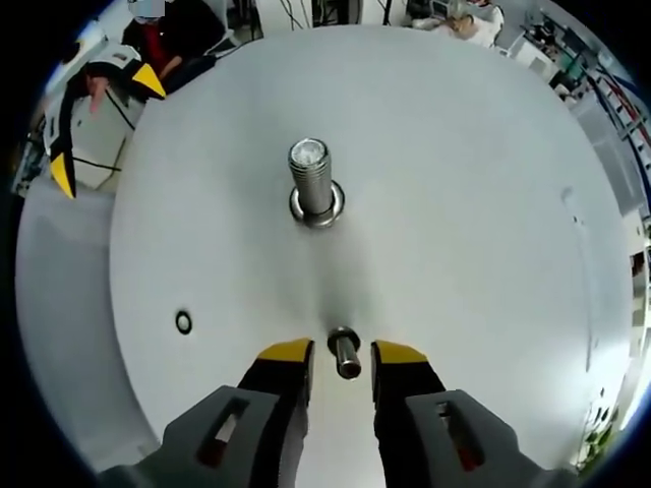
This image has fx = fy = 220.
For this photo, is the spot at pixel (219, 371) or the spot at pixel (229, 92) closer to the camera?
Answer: the spot at pixel (219, 371)
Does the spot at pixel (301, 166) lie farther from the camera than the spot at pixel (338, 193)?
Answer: no
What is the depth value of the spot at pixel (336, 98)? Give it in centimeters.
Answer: 18.1 centimetres
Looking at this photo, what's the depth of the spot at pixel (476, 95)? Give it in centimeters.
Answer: 19.5 centimetres
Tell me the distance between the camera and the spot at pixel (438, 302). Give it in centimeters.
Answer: 13.6 centimetres
